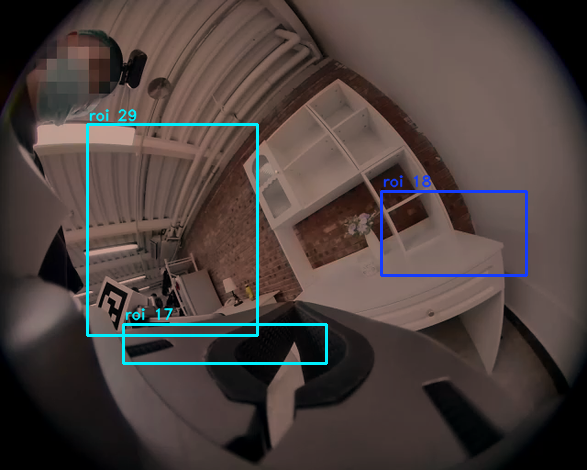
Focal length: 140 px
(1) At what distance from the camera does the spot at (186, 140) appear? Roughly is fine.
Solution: 1.3 m
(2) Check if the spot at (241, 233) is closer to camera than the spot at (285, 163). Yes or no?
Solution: no
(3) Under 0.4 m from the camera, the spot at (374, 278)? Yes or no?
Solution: no
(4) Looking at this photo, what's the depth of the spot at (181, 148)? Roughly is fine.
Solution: 1.3 m
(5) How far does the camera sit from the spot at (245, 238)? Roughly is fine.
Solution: 1.7 m
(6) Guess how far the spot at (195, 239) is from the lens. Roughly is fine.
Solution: 2.6 m
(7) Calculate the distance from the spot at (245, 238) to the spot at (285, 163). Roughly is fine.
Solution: 1.1 m
